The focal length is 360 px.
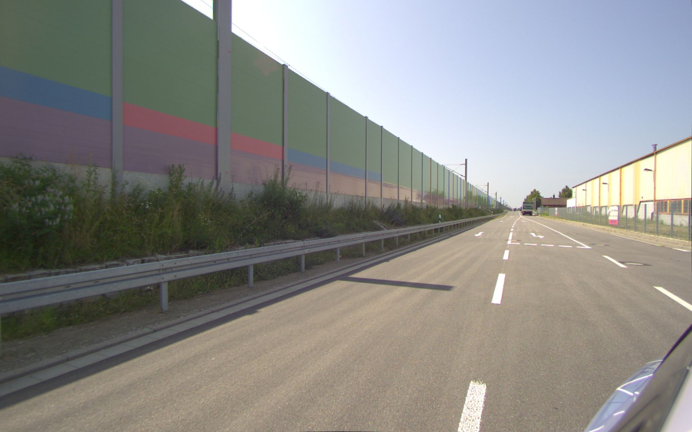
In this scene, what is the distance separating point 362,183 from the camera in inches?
810

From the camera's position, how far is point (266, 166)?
1278cm

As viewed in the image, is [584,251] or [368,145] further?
[368,145]

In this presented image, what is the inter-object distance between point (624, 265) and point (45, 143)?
14.1 metres

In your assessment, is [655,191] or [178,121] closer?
[178,121]

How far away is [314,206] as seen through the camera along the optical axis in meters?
15.5

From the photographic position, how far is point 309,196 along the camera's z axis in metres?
13.0

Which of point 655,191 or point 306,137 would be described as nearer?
point 306,137

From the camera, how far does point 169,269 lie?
555 centimetres

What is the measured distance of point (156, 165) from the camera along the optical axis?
29.1ft

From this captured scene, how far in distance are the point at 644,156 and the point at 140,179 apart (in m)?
58.2

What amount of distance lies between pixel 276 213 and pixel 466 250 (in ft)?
23.9

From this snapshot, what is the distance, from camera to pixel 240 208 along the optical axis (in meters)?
10.4

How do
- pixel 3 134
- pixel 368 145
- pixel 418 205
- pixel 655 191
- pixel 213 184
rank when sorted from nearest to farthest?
pixel 3 134, pixel 213 184, pixel 368 145, pixel 418 205, pixel 655 191

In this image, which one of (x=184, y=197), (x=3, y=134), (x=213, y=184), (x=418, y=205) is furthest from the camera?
(x=418, y=205)

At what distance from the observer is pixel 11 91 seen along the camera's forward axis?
6.31 meters

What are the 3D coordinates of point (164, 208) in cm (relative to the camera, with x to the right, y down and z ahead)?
(-417, -6, 842)

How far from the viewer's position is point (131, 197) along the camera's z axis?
7558mm

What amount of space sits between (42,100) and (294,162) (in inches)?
334

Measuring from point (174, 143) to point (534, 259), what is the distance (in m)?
10.8

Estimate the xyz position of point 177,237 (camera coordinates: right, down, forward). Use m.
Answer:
(-3.65, 0.54, 7.99)

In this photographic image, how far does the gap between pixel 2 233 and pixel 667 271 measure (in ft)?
45.0

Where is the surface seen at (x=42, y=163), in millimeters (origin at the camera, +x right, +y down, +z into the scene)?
(-5556, -860, 6644)
